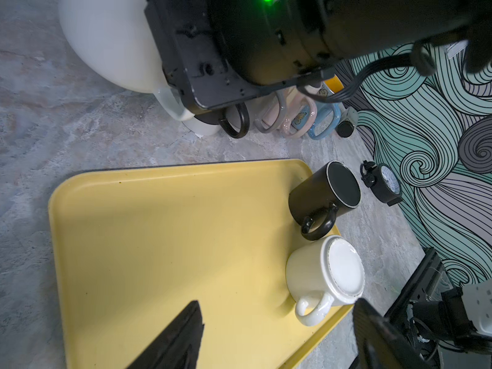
Sharing only one half of the picture, right or left, which half would mostly show the white mug at (325, 273)?
(1) right (2) left
Answer: (1) right
If someone viewed this photo upside down, would the black mug at (327, 195) look lower than the white mug at (325, 273) to them?
(1) yes (2) no
Answer: (1) yes
In a left-to-right mirrored copy of this picture, which half holds the black mug at (327, 195): right or left?
(1) left (2) right
Answer: (1) left
If the black mug at (327, 195) were removed, would the number of items to the left of the gripper, from the camera's view, go down?
(1) no (2) yes
Answer: (1) no
If the gripper's lateral error is its position minus the white mug at (325, 273)'s, with leftward positive in the camera view, is that error negative or positive?
(1) positive (2) negative
Answer: (1) positive
